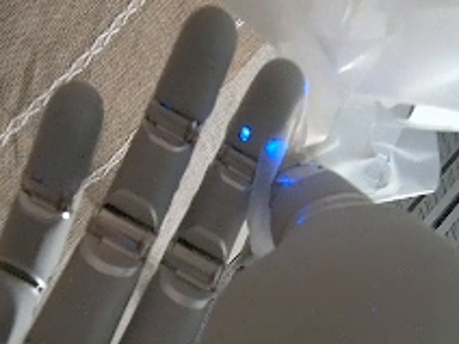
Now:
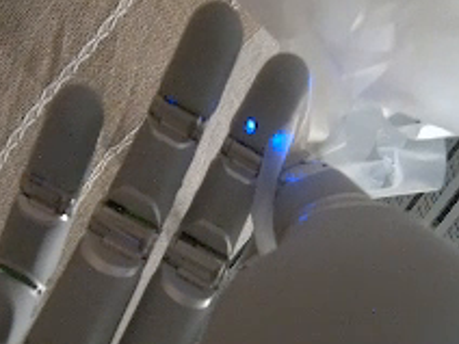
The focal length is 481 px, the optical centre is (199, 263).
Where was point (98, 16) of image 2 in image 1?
[73, 52]
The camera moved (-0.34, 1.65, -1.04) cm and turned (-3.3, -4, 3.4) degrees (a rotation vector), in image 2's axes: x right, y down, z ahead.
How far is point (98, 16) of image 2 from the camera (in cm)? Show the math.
Same point in image 1: (73, 52)
Lens distortion: small, but non-square pixels can throw off triangulation
Depth ~ 51.6 cm
